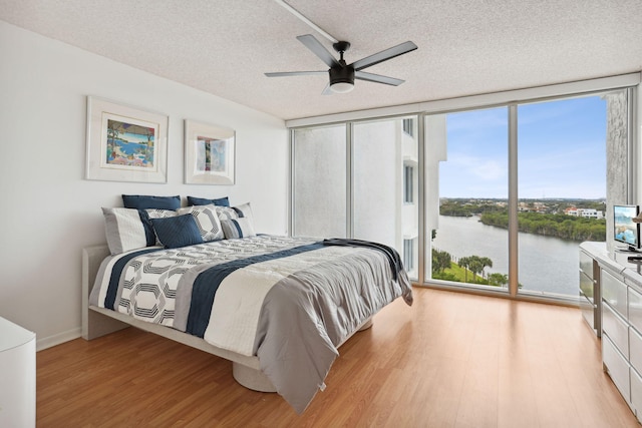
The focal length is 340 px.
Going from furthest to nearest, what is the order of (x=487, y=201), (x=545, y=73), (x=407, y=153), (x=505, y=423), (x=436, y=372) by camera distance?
(x=407, y=153)
(x=487, y=201)
(x=545, y=73)
(x=436, y=372)
(x=505, y=423)

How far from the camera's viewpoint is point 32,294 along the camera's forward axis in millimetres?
2680

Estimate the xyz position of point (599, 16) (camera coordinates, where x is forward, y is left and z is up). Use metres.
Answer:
(2.38, -1.95, 1.38)

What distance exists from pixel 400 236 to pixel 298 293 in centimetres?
357

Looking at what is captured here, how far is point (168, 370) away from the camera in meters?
2.36

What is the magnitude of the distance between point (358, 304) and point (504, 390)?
3.35 ft

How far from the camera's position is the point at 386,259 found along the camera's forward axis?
3.07 meters

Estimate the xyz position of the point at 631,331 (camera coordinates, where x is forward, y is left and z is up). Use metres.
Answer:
(1.86, -1.70, -0.64)

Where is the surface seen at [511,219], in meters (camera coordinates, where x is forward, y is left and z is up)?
(4.12, -2.31, -0.06)

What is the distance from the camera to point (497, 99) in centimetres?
407

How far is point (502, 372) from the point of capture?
230cm

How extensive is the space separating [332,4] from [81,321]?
3.25 metres

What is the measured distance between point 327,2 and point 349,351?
250 centimetres

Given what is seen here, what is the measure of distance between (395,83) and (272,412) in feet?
8.48

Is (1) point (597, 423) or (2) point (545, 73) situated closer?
(1) point (597, 423)

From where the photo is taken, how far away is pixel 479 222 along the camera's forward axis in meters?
4.42

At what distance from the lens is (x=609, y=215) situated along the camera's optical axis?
3.57 m

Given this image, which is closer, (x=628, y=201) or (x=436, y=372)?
(x=436, y=372)

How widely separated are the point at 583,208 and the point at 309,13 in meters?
3.60

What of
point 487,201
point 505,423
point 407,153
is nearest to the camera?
point 505,423

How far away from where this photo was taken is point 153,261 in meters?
2.52

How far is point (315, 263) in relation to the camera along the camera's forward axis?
249 centimetres

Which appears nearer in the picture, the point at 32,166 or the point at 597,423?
the point at 597,423
